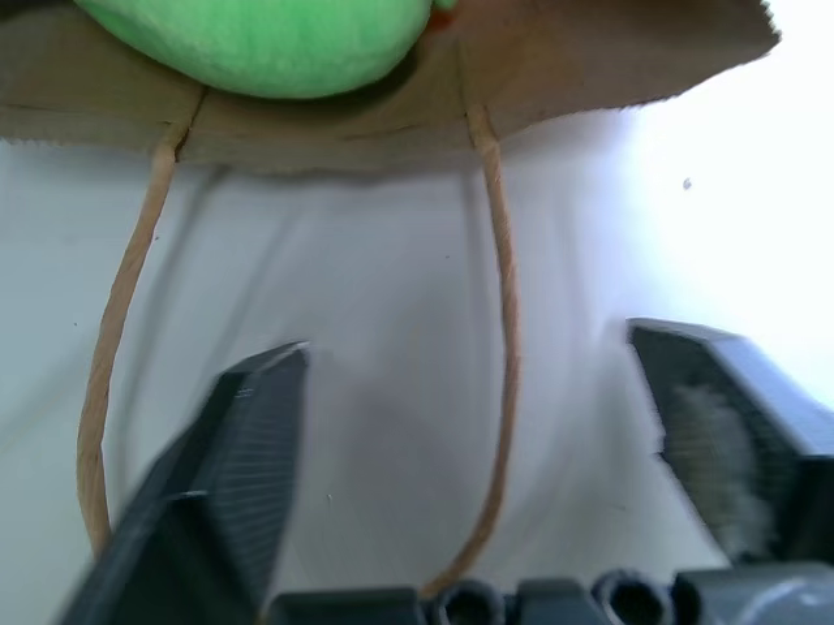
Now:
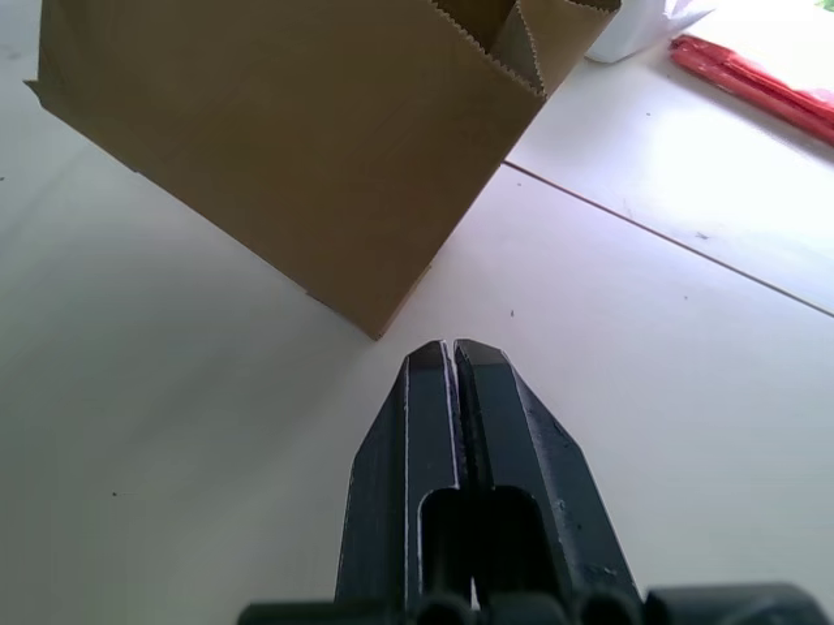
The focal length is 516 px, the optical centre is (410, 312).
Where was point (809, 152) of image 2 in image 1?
out of view
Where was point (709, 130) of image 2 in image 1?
out of view
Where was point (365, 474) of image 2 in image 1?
on the gripper
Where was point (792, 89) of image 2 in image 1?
out of view
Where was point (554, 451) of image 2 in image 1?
on the gripper
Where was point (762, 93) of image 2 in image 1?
out of view
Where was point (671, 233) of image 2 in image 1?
out of view
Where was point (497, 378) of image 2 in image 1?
on the gripper
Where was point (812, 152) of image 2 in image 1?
out of view
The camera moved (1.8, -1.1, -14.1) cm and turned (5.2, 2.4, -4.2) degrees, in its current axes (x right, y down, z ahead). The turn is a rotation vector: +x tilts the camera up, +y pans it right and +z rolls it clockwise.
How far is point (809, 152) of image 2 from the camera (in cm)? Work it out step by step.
Match in image 1: out of view, so can't triangulate
Depth: about 39.2 cm
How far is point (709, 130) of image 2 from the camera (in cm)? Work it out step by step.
Match in image 1: out of view, so can't triangulate
Depth: about 39.0 cm
